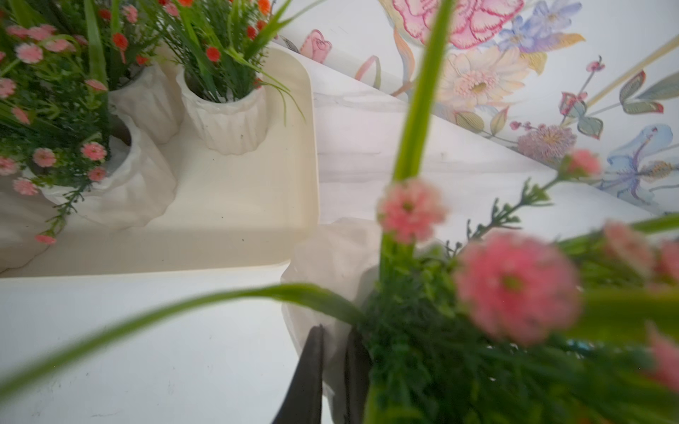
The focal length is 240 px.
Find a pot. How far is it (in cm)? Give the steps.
Pixel: (147, 100)
Edge pixels: (132, 81), (171, 137)
Apparent size = sqrt((171 - 132)^2 + (137 - 81)^2) = 68 px
Real size: about 7.2 cm
Distance from the camera = focal length * real size / apparent size = 240 * 7.2 / 68 = 25.4 cm
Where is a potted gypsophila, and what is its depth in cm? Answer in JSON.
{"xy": [74, 143], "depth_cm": 16.8}
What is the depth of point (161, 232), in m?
0.263
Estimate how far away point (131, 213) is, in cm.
23.4
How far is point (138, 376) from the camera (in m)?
0.219
